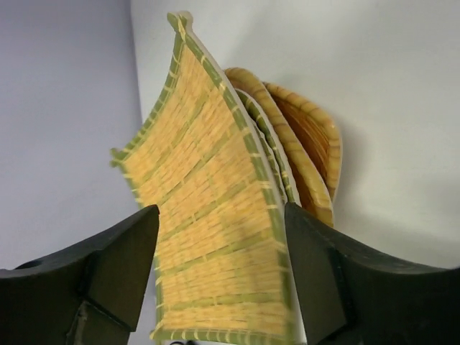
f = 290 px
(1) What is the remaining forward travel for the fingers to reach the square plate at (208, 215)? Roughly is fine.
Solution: 4 cm
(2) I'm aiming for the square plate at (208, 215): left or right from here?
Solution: left
